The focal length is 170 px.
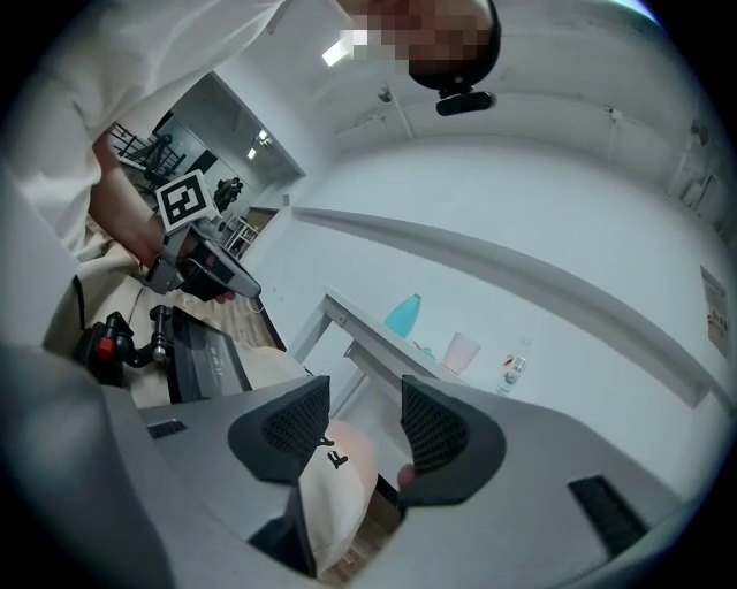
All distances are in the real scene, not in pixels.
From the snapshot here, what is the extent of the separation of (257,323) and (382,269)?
1447mm

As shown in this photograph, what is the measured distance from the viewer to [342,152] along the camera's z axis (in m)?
3.129

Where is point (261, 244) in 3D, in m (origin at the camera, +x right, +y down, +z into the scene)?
(-1.864, -0.841, 2.860)

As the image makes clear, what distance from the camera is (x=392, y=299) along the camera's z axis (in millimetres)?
1211

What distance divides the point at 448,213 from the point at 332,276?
1.128 metres

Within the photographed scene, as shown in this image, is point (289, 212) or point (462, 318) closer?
point (462, 318)

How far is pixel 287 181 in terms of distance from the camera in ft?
11.739

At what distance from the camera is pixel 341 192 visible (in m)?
2.109

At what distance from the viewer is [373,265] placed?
4.762ft

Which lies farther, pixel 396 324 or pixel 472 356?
pixel 396 324

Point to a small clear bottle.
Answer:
[515, 367]

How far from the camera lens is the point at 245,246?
10.201ft

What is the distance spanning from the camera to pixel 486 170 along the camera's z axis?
1114mm

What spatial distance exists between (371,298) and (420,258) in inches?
18.77

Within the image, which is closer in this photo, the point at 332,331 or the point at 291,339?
the point at 332,331

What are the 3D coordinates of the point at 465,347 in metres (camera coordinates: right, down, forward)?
(0.261, 0.148, 0.404)

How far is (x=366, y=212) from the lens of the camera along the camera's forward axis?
62.81 inches

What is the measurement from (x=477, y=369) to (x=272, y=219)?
366.0 centimetres

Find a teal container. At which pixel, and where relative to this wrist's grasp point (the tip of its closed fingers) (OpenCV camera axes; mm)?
(403,314), offset (122, 18, 401)
